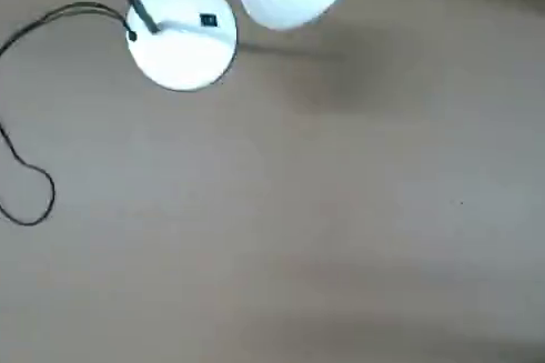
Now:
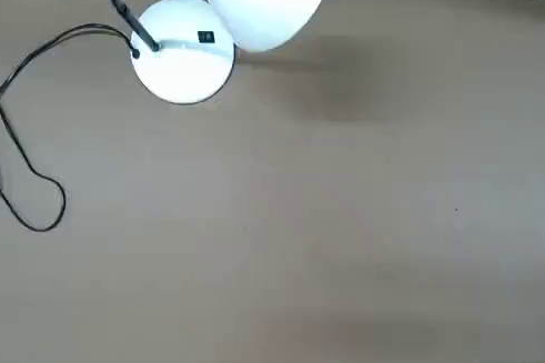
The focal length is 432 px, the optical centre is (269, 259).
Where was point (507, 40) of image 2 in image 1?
[513, 34]
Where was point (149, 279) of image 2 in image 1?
[145, 276]
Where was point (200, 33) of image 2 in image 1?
[202, 16]
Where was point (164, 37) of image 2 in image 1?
[165, 18]
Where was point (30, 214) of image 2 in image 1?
[15, 207]
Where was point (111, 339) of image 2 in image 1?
[104, 340]
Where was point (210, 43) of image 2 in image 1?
[212, 27]
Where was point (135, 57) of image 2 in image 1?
[132, 39]
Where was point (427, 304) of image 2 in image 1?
[432, 301]
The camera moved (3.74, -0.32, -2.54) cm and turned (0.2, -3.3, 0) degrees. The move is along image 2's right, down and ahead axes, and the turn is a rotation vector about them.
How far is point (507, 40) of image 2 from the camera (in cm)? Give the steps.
In image 1: (513, 34)
Lens distortion: small
Corrected for the turn = (513, 34) rotated by (-0.2, 3.3, 0) degrees = (546, 28)
Parallax in x = 546 - 507 = 39 px
Pixels from centre = 546 - 269 = 277 px
Depth = (focal length * move right - pixels from centre * move ahead) / parallax = (432 * 3.74 - 277 * (-2.54)) / 39 = (1615.68 - (-703.58)) / 39 = 2319.26 / 39 = 59.5 cm
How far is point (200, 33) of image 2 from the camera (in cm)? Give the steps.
In image 1: (202, 16)
Lens distortion: small
Corrected for the turn = (202, 16) rotated by (-0.2, 3.3, 0) degrees = (227, 20)
Parallax in x = 227 - 200 = 27 px
Pixels from centre = 227 - 269 = -42 px
Depth = (focal length * move right - pixels from centre * move ahead) / parallax = (432 * 3.74 - (-42) * (-2.54)) / 27 = (1615.68 - 106.68) / 27 = 1509 / 27 = 55.9 cm
